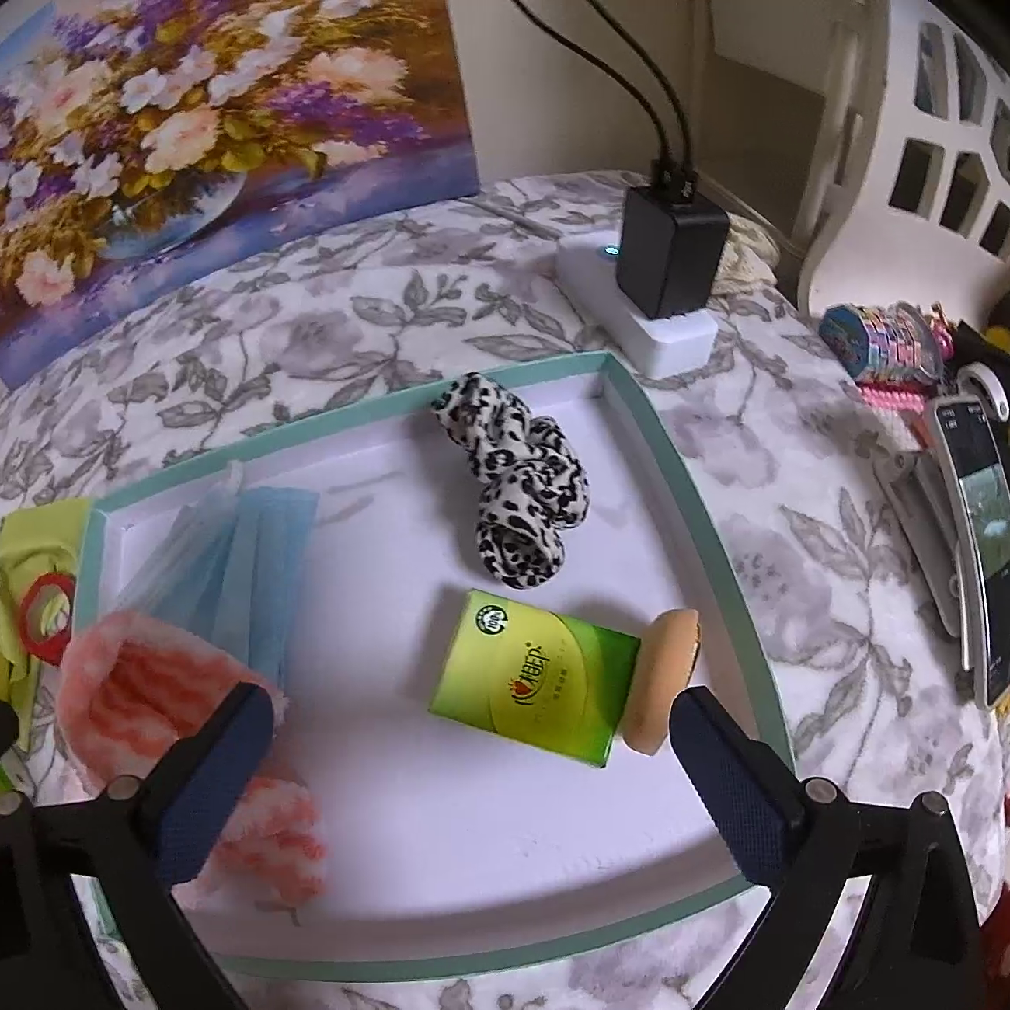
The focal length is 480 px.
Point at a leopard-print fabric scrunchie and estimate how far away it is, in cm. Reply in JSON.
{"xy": [521, 497], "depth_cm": 15.4}
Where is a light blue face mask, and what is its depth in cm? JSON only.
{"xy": [242, 566], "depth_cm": 17.1}
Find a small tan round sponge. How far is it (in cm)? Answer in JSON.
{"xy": [668, 676], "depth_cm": 12.9}
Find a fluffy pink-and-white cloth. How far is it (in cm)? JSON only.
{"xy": [147, 699], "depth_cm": 13.1}
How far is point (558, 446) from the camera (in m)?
0.177
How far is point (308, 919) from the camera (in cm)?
14.5
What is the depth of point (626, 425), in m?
0.216
